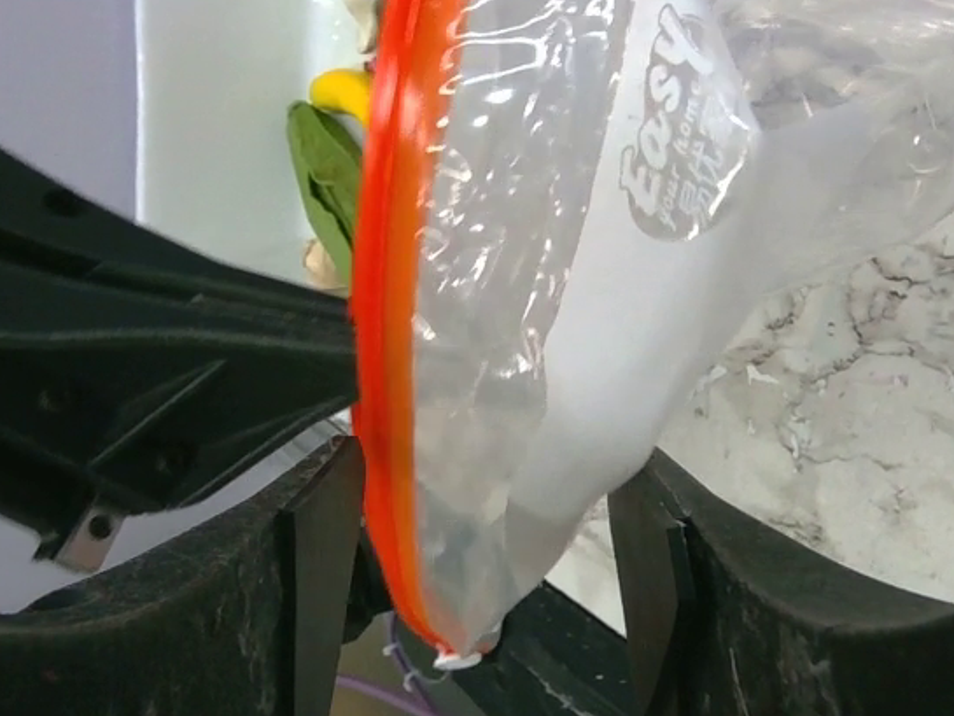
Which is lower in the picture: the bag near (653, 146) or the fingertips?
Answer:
The fingertips
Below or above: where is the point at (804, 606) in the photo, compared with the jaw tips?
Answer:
Below
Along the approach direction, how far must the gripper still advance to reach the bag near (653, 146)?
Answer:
Roughly 1.4 centimetres
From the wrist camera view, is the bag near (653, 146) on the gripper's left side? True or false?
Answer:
False
